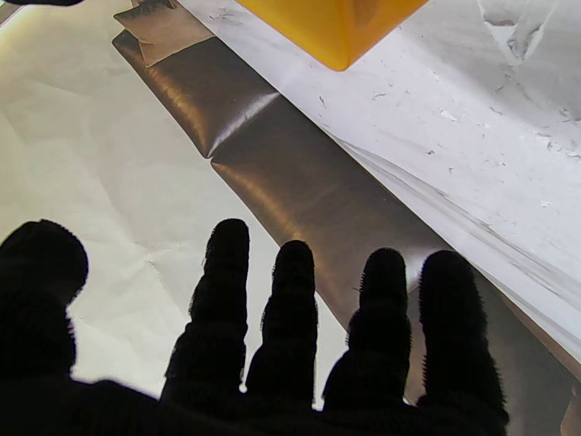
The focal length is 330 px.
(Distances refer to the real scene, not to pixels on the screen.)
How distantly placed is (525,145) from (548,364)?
0.380 m

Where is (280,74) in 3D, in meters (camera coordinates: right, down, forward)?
(-0.017, -0.220, 0.510)

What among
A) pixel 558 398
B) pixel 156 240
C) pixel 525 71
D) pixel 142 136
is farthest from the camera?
pixel 142 136

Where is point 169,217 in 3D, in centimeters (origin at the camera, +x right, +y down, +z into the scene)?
(-21.6, -0.1, 57.5)

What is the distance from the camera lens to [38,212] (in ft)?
2.013

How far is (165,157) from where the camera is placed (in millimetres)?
609

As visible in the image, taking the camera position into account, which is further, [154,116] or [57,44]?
[57,44]

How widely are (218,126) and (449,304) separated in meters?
0.570

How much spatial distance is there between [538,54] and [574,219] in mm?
125

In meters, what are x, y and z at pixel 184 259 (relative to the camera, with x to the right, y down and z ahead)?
(-0.180, 0.070, 0.550)

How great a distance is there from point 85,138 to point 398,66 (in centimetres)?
63.6

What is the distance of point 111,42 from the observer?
70.7 centimetres

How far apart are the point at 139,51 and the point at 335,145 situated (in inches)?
18.80

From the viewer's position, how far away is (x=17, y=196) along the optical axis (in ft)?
2.066

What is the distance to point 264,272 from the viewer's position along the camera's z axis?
0.526 m

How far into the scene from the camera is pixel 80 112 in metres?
0.665

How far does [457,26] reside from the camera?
0.604 feet

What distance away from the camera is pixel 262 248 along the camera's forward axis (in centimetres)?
53.6

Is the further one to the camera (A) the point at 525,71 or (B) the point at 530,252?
(B) the point at 530,252

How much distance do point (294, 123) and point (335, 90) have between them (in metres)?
0.204

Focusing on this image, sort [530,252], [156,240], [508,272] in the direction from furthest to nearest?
1. [156,240]
2. [508,272]
3. [530,252]

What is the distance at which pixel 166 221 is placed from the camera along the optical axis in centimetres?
57.3
